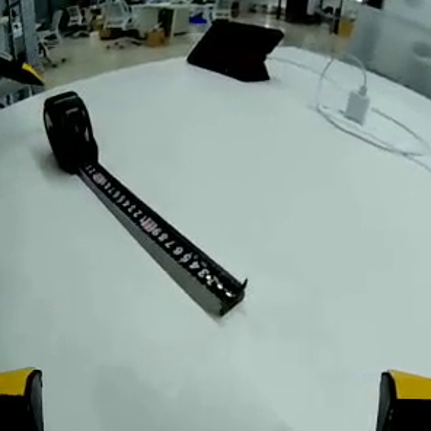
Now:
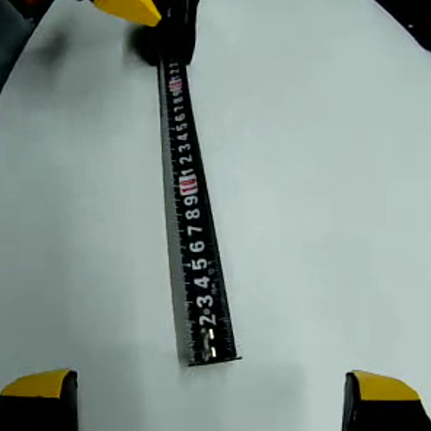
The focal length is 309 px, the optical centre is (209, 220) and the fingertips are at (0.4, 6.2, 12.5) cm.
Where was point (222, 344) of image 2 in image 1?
[231, 286]
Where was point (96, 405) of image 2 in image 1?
[158, 392]
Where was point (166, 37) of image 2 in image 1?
[75, 154]
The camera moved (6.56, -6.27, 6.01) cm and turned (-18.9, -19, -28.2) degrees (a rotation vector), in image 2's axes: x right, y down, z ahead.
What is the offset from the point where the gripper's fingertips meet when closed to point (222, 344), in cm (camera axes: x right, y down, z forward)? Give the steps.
Match in image 1: (231, 286)
Lens distortion: small
Without the rotation = (231, 286) rotated by (18.9, 19, 28.2) degrees = (324, 216)
Shift in y = 216 - 344 = -128 px
Pixels from centre = 216 - 220 = -4 px
Depth = (focal length * move down - pixels from centre * move ahead) / shift = (309 * (-6.27) - (-4) * 6.01) / (-128) = (-1937.43 - (-24.04)) / (-128) = -1913.39 / (-128) = 14.9 cm
Right of the camera: about 0.7 cm
Down from the camera: about 6.3 cm
From the fingertips = (right, down, depth) - fingertips = (0.7, 6.3, 14.9) - (0.4, 6.2, 12.5) = (0.3, 0.1, 2.4) cm
If I closed now, would that point be between the fingertips? no
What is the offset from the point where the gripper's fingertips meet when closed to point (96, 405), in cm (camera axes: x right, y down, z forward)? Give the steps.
Match in image 1: (158, 392)
Lens distortion: too large to triangulate
Estimated depth: about 13.5 cm
Right of the camera: about -6.0 cm
Down from the camera: about 9.8 cm
From the fingertips = (right, down, depth) - fingertips = (-6.0, 9.8, 13.5) - (0.4, 6.2, 12.5) = (-6.4, 3.6, 1.0) cm
If I closed now, would that point be between the fingertips? no
